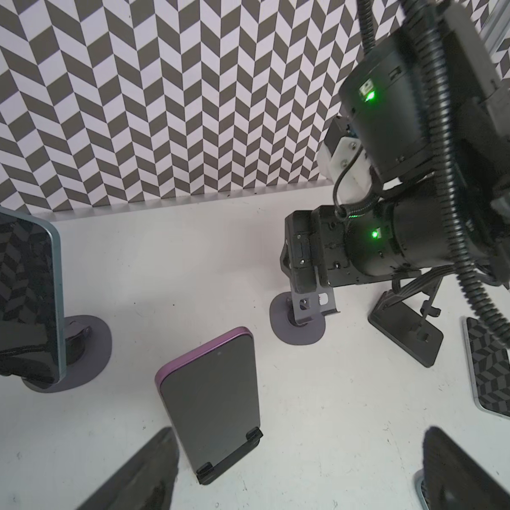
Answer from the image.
1. From the camera's view, which side of the gripper, right or left, is the same side the purple phone seen at 209,398 is on?
(A) left
(B) right
A
2. If the blue-edged phone seen at 6,291 and the purple phone seen at 209,398 were accidentally swapped, on which side of the purple phone seen at 209,398 would the blue-edged phone seen at 6,291 then be, left or right?
(A) left
(B) right
B
3. If the blue-edged phone seen at 6,291 were pushed directly away from the centre of the photo, which way would it move in the image, left or right?
(A) right
(B) left
B
4. If rows were numbered upward starting from the bottom edge, which of the blue-edged phone seen at 6,291 or the purple phone seen at 209,398 would be in a lower-numbered row?
(A) the purple phone
(B) the blue-edged phone
A
